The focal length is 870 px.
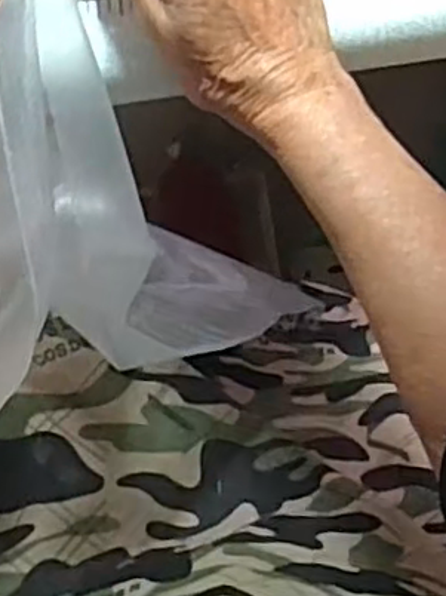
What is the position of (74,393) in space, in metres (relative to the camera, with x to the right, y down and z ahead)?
(-0.090, 0.058, 0.556)

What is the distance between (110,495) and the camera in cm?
54.2

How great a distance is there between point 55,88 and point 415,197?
0.16 m

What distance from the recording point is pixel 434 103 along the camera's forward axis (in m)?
1.11

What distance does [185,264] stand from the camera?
59.1 centimetres

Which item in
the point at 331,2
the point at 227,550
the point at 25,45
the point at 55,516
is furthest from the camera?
the point at 55,516

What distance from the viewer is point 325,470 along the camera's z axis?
0.55 m

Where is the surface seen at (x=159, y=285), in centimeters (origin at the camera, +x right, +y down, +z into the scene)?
(-3.9, -0.9, 56.0)

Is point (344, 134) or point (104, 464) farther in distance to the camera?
point (104, 464)

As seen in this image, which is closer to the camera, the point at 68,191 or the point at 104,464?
the point at 68,191

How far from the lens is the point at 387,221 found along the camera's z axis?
13.56 inches

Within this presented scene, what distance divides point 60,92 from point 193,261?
24.2 cm

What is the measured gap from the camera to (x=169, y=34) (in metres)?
0.36

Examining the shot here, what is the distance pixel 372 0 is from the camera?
404mm

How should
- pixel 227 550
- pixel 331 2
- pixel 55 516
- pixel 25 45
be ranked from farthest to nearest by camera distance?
pixel 55 516 → pixel 227 550 → pixel 331 2 → pixel 25 45

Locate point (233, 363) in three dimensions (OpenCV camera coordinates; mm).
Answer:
(9, 48, 655)

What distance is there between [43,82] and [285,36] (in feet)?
0.34

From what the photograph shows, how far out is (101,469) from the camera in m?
0.55

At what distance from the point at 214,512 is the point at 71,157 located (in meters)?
0.27

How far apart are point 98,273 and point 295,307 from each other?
0.18 m

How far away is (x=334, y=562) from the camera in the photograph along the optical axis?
1.513 ft

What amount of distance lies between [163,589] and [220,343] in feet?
0.42

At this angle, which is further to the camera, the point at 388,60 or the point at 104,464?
the point at 104,464
